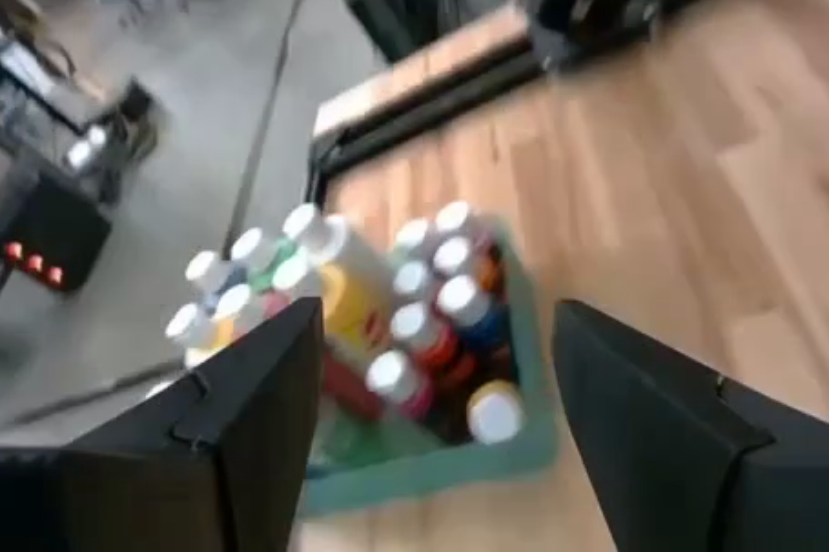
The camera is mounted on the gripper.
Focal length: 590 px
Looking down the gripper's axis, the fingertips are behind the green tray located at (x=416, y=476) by 23.1 cm.
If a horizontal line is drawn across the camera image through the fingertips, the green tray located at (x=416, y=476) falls below it.
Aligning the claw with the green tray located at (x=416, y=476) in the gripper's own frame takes 0.2 cm to the right and 24.7 cm down.
